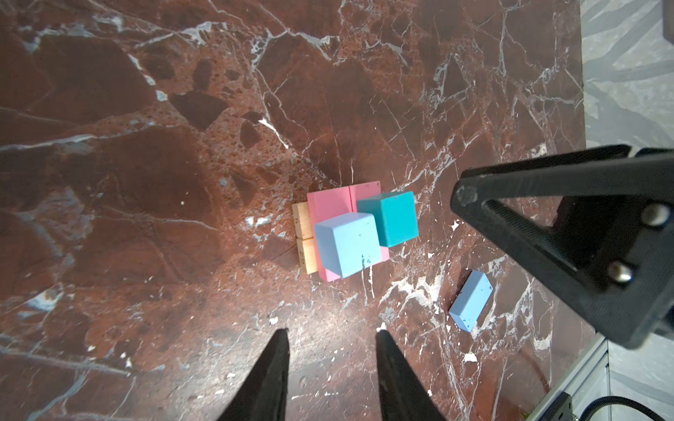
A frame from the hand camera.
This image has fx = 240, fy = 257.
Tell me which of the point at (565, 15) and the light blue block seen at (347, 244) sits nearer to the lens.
light blue block seen at (347, 244)
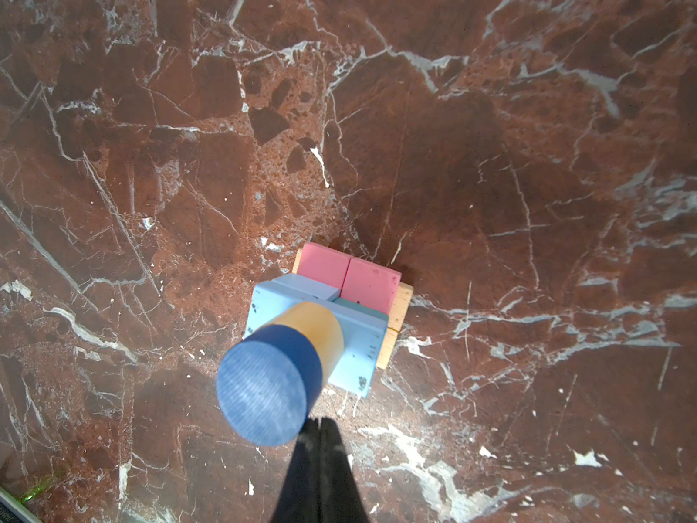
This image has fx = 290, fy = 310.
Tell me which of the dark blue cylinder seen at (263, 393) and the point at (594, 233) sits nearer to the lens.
dark blue cylinder seen at (263, 393)
